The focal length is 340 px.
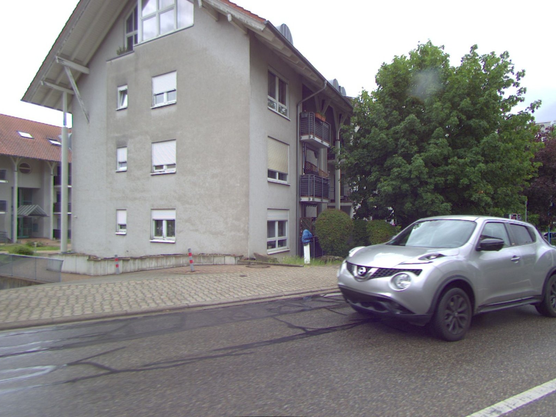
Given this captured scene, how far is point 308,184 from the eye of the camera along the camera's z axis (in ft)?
51.7

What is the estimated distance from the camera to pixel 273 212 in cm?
1416

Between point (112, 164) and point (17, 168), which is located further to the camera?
point (17, 168)

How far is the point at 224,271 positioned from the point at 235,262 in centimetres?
285

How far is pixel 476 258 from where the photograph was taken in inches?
189

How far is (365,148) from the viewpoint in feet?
49.8

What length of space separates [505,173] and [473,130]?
2.06 meters

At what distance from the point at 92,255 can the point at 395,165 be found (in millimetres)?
14978

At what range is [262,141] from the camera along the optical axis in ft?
43.5

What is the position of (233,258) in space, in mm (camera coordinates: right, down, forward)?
(-1539, 1651, 11816)

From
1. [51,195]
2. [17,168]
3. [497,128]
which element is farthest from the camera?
[51,195]

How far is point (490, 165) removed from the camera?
42.0 feet

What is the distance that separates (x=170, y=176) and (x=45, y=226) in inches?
1181

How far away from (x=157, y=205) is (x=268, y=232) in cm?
482

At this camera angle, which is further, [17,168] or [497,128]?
[17,168]

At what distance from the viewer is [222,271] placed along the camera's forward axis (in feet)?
29.5

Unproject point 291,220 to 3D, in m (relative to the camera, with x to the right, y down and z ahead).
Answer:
(0.58, 0.50, 15.50)

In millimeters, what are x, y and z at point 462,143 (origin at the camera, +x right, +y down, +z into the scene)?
(7253, -2461, 13689)

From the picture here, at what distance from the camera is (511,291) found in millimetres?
5021

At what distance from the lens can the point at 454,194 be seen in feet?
44.3

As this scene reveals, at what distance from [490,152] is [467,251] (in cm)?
1114

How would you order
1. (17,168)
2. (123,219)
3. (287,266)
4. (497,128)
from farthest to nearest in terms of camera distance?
(17,168)
(123,219)
(497,128)
(287,266)

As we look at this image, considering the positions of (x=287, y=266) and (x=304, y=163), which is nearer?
(x=287, y=266)
